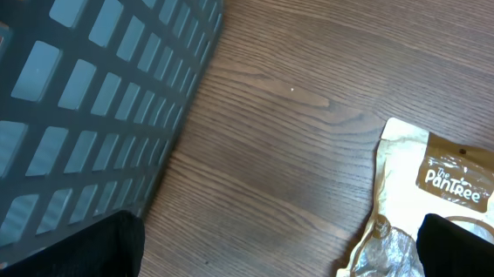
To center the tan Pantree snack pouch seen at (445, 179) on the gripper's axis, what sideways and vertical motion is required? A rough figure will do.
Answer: Right by 17 centimetres and down by 9 centimetres
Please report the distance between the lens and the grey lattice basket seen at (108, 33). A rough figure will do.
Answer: 15 centimetres
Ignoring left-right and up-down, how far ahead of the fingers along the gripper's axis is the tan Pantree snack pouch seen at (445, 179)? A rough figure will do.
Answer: 15 centimetres
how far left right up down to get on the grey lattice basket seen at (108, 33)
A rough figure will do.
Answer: Left by 9 centimetres and up by 5 centimetres
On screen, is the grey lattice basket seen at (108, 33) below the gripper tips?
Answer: No
